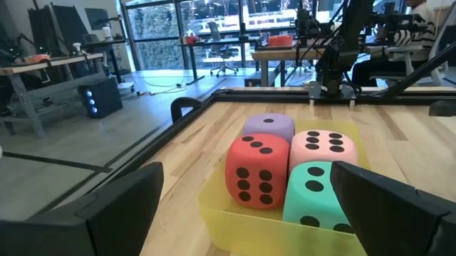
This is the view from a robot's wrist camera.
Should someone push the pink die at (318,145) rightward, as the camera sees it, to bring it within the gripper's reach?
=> No
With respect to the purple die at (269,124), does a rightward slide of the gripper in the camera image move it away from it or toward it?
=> Toward it
